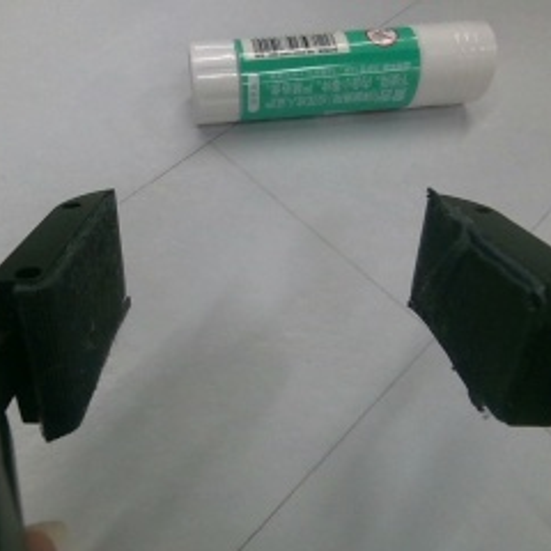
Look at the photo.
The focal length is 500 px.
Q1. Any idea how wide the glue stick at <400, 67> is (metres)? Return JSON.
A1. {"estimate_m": 0.023}

